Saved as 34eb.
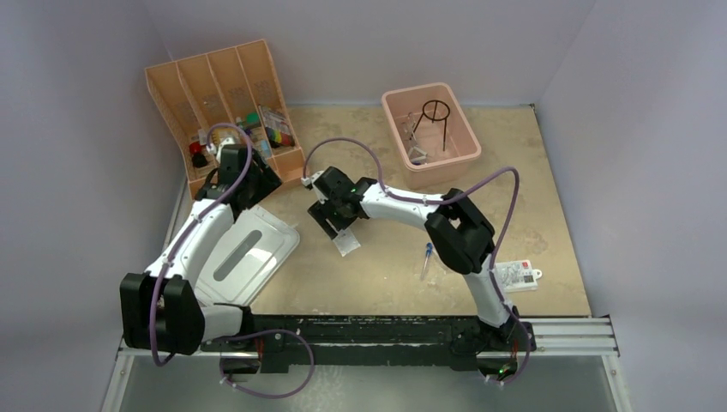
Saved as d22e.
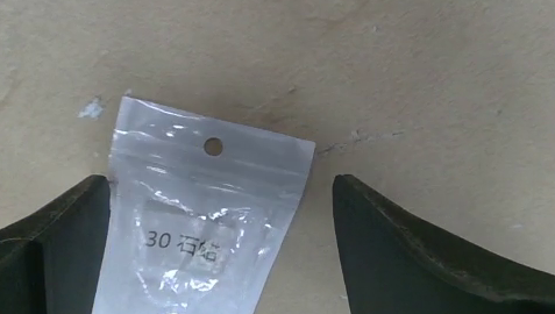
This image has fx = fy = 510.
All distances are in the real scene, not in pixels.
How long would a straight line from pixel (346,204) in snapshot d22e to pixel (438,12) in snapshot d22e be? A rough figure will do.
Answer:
About 0.06 m.
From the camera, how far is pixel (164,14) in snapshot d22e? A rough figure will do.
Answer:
About 0.13 m.
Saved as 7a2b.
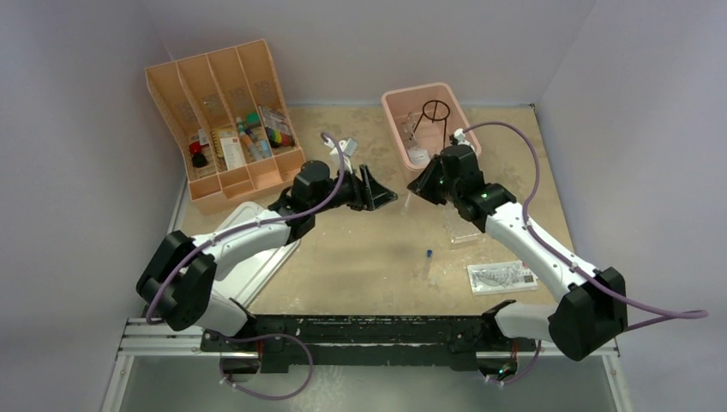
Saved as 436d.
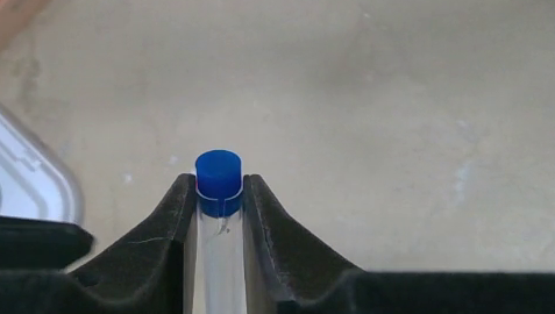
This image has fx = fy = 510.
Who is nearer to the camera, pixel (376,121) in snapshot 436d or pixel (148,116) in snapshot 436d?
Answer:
Pixel (376,121) in snapshot 436d.
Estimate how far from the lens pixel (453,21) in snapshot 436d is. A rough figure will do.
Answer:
About 0.27 m.
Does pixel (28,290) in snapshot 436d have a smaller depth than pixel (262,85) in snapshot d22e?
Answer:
Yes.
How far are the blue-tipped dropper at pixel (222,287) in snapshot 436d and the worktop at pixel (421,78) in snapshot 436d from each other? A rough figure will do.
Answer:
About 0.17 m.
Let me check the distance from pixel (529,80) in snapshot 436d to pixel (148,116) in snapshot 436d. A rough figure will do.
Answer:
About 0.26 m.
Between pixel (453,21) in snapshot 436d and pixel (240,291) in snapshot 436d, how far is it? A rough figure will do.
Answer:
About 0.18 m.
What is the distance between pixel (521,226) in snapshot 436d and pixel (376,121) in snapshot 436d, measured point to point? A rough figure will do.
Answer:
About 0.09 m.
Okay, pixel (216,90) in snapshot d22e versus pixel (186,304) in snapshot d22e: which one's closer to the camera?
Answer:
Pixel (216,90) in snapshot d22e.
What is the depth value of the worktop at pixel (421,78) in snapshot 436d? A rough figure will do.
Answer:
About 0.29 m.
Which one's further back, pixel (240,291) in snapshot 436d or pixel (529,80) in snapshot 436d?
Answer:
Pixel (529,80) in snapshot 436d.
